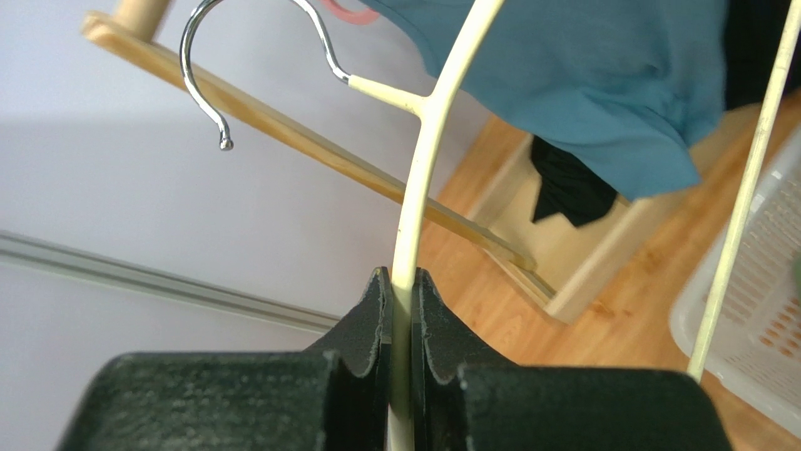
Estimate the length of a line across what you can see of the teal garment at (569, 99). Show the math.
Real size: about 27.0 cm
Opposite edges: (477, 99), (723, 99)
Apparent size = 723 - 477 = 246 px
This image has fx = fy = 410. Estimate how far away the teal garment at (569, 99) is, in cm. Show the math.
Distance = focal length * real size / apparent size = 410 * 27.0 / 246 = 45.0 cm
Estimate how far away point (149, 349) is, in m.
0.608
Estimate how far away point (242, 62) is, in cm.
58.8
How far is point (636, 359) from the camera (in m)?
0.481
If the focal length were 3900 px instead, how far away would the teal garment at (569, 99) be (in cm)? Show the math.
Distance = focal length * real size / apparent size = 3900 * 27.0 / 246 = 428.0 cm
